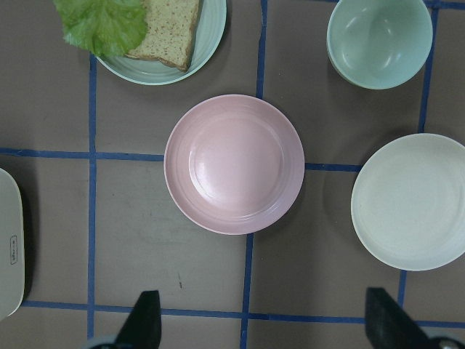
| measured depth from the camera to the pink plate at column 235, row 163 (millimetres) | 499 |
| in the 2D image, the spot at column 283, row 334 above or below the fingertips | below |
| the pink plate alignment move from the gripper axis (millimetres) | 12 left, 39 up |
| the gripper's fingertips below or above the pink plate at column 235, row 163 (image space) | below |
